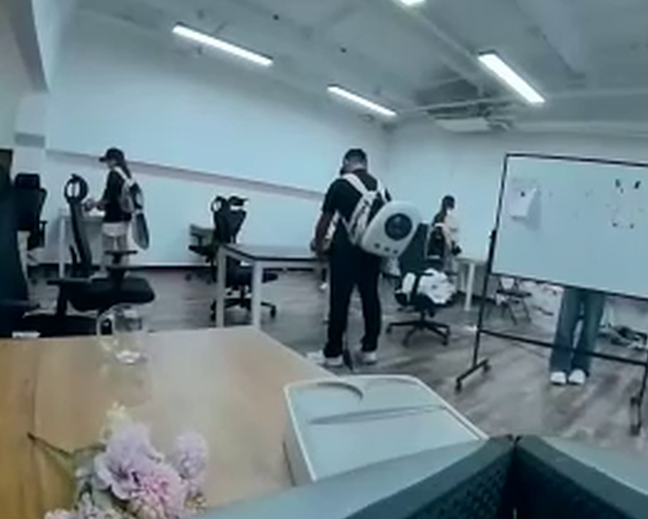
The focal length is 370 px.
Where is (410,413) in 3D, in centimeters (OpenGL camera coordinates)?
(9.8, -19.7, -45.5)

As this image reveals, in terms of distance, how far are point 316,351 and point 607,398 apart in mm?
2406

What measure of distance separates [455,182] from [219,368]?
5.786 meters

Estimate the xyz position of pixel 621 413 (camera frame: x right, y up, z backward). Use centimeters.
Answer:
(191.6, -111.6, -186.9)

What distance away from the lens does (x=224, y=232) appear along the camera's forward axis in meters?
4.254

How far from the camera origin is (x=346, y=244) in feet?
9.966

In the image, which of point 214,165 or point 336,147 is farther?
point 336,147

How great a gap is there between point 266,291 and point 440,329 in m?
2.524

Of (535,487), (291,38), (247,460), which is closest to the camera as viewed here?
(535,487)

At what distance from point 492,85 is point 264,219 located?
404.6 centimetres

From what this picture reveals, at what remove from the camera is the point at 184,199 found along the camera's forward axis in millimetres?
5757

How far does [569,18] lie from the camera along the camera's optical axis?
10.619 feet

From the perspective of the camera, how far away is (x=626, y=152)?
12.286 feet

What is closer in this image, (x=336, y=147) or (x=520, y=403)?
(x=520, y=403)

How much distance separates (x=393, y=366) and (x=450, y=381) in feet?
1.643

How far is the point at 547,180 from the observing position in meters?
2.278

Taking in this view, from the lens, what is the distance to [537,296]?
14.165 ft

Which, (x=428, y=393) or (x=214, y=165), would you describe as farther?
(x=214, y=165)

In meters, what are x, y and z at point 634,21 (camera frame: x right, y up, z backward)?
(3.125, 2.848, -2.764)

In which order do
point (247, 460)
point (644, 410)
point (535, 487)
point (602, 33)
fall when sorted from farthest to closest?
1. point (602, 33)
2. point (644, 410)
3. point (247, 460)
4. point (535, 487)

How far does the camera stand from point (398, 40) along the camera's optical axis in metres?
4.703

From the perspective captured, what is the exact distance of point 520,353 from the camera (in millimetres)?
3178

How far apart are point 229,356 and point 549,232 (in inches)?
87.39
